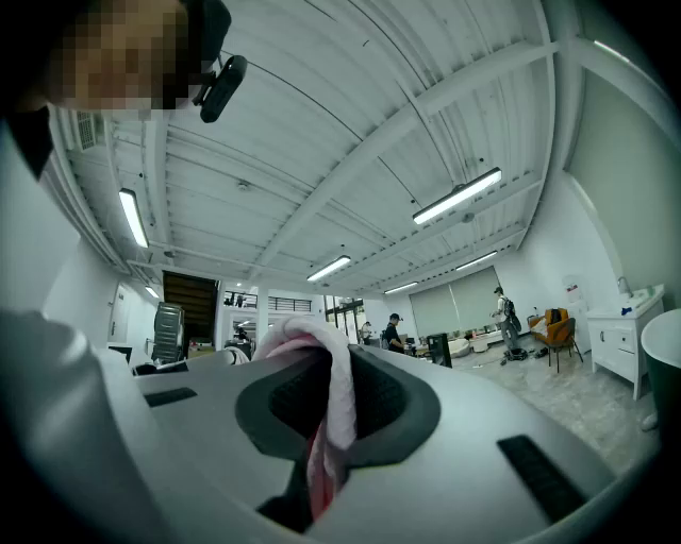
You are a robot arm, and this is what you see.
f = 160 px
**Question:** Determine the distance from the surface at column 251, row 208 to the surface at column 478, row 336. I need it in m. Leave out the unit.
**Answer:** 6.7

**Question:** I want the one farther from the camera, the surface at column 251, row 208 or the surface at column 451, row 237.
**Answer:** surface at column 451, row 237

**Question:** Depth-wise, the surface at column 319, row 164 or the surface at column 275, row 269: which comes first?
**Answer:** surface at column 319, row 164

**Question:** does the surface at column 192, row 260 sit closer to the lens than the surface at column 399, row 133 does
**Answer:** no

**Question:** In this photo, does the surface at column 478, row 336 lie less than 2 m from the point the shot was taken from?
**Answer:** no

